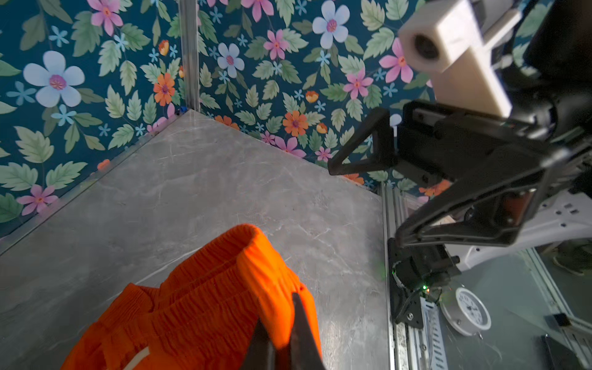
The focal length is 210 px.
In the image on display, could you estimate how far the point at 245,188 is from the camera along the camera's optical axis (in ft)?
1.834

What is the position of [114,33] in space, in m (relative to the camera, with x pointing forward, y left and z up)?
(0.419, 0.344, 0.293)

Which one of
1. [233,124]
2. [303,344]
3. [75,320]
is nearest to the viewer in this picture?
[303,344]

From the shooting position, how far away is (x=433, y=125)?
0.537ft

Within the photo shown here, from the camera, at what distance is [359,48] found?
51.0 cm

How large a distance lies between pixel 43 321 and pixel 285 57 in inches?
27.22

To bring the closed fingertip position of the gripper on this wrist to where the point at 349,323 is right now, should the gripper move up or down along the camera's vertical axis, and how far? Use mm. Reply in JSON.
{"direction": "down", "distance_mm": 213}

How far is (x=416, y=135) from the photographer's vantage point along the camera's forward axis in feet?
0.636

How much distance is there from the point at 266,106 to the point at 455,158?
1.973 feet

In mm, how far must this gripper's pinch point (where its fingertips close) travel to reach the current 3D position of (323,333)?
384

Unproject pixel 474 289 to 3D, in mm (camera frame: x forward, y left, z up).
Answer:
(554, -513, -257)

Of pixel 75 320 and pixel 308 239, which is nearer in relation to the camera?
pixel 75 320

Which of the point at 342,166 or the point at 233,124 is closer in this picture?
the point at 342,166

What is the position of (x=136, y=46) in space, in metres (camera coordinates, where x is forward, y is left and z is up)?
(0.472, 0.337, 0.302)

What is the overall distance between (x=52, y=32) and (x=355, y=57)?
59.2 cm

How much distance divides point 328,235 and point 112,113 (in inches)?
23.12

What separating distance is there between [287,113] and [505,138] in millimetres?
601

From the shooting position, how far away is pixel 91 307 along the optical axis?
1.091ft

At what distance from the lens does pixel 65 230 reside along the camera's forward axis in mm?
387

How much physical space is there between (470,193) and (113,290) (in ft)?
1.607

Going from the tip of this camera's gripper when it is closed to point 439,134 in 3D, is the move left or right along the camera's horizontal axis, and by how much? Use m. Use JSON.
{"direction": "right", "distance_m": 0.125}

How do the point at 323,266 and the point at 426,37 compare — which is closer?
the point at 426,37

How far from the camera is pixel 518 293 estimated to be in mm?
590

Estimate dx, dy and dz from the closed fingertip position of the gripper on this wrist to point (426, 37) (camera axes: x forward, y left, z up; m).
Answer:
(0.032, -0.088, 0.136)

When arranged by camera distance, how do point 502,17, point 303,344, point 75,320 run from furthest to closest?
point 75,320, point 502,17, point 303,344

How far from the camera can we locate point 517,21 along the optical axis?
0.117 meters

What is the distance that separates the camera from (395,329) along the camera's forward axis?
0.442 metres
